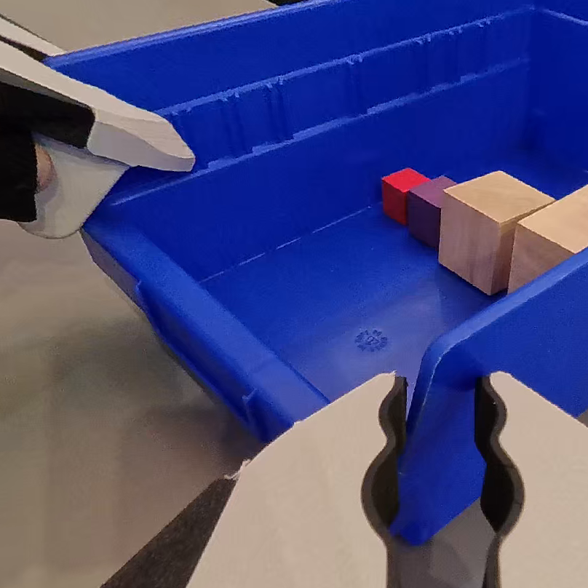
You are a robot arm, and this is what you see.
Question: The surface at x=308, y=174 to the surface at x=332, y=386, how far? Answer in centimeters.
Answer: About 12.8 centimetres

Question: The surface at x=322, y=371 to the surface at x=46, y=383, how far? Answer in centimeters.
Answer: About 11.7 centimetres

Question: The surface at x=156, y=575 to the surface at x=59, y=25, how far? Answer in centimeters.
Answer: About 86.3 centimetres

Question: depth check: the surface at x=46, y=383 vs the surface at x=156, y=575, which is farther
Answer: The surface at x=46, y=383

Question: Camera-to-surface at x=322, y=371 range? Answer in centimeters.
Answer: About 25.5 centimetres

